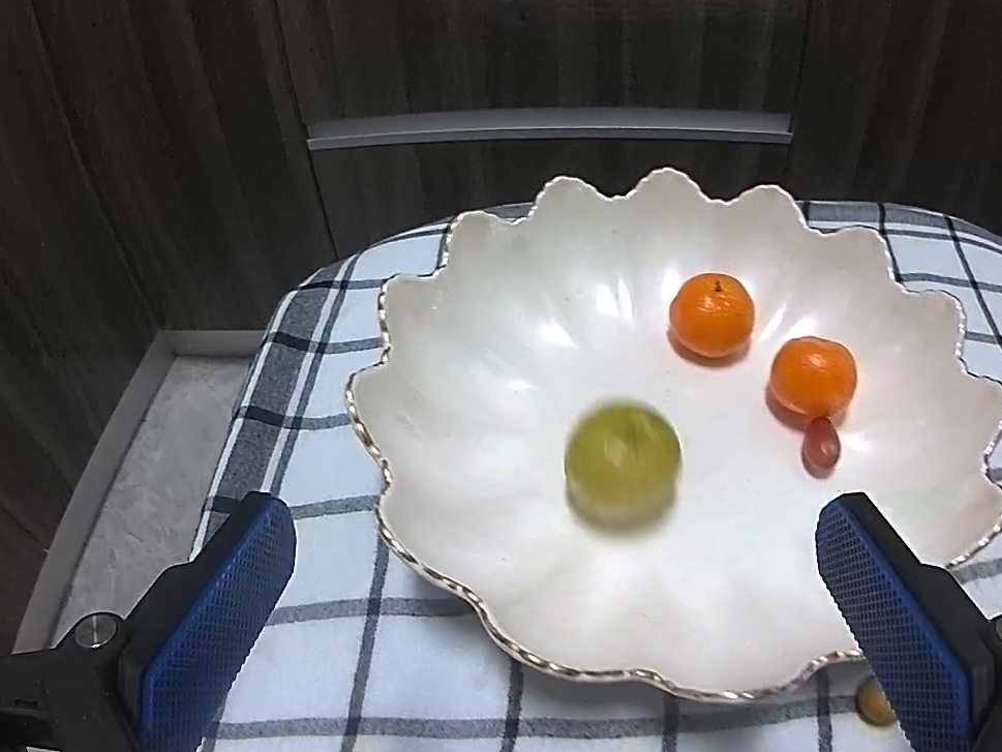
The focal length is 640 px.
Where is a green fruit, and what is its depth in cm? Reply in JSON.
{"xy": [624, 462], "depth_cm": 24.6}
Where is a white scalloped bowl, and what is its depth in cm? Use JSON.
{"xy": [458, 326], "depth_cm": 31.2}
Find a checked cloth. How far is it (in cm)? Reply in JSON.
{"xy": [355, 729], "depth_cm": 20.0}
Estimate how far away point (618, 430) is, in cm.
25.2
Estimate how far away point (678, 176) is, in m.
0.359
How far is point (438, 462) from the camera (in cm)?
26.3
